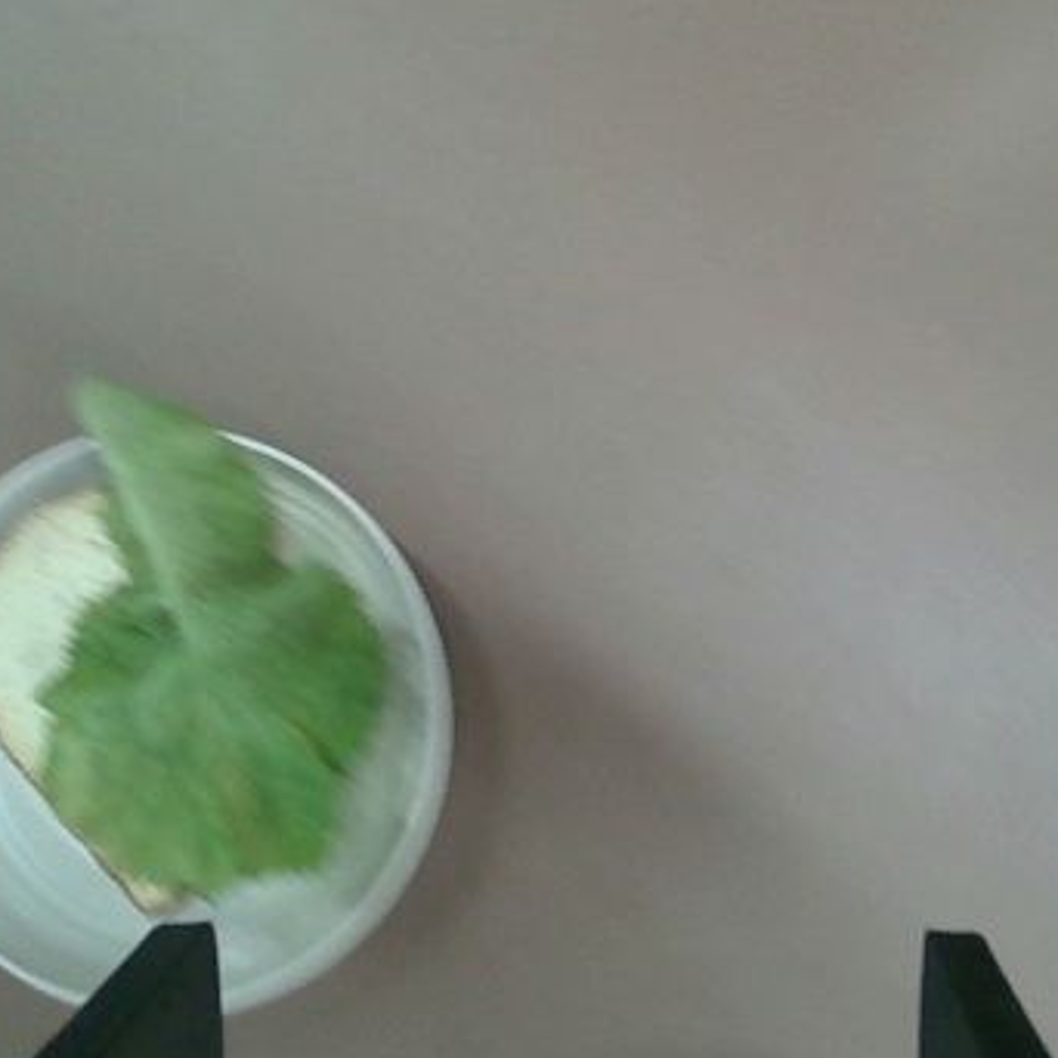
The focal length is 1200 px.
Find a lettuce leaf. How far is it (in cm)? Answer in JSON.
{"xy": [215, 697], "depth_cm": 39.2}
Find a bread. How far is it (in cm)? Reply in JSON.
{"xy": [57, 564], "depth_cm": 41.7}
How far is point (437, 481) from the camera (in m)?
0.43
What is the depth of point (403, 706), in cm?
41.5
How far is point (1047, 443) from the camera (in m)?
0.42
